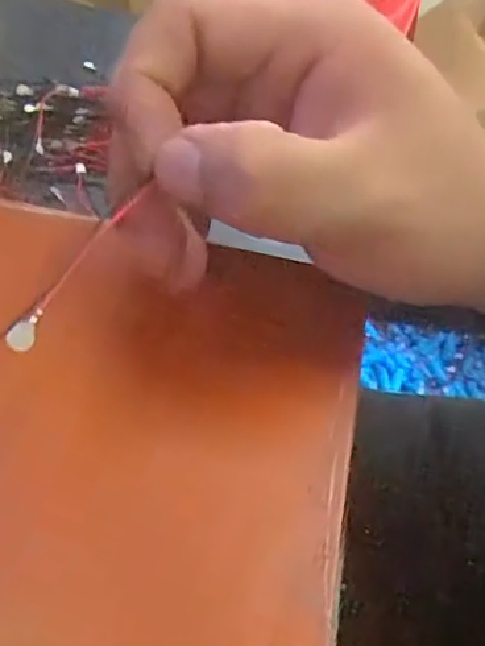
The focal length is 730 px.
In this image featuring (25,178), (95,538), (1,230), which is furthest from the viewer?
(25,178)

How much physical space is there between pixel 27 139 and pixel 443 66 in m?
1.193

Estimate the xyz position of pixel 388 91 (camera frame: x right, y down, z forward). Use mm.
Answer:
(33, -53, 163)

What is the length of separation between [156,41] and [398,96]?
0.187 feet

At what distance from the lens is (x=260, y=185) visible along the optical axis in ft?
0.489

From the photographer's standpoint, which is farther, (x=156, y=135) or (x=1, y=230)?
(x=1, y=230)

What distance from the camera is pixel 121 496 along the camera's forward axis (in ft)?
0.640

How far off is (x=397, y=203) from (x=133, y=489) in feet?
0.327

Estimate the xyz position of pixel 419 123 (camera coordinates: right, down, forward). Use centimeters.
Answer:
(4.1, -4.6, 16.6)

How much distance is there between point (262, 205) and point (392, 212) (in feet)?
0.104

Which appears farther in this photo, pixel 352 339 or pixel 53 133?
pixel 53 133

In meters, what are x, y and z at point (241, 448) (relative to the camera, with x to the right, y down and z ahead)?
(0.000, 0.034, 0.204)

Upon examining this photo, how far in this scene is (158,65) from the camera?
16.5cm

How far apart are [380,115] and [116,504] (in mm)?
117

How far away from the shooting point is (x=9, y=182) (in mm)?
379

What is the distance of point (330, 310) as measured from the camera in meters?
0.201

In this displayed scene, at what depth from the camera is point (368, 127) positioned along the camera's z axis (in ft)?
0.527

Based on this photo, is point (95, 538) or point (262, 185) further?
point (95, 538)

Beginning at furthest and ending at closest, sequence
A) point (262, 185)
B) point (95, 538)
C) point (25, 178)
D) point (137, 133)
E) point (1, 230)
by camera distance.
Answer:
point (25, 178), point (1, 230), point (95, 538), point (137, 133), point (262, 185)

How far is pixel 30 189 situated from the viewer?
1.253ft

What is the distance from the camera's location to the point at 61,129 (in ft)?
1.317

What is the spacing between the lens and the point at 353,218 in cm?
15.8
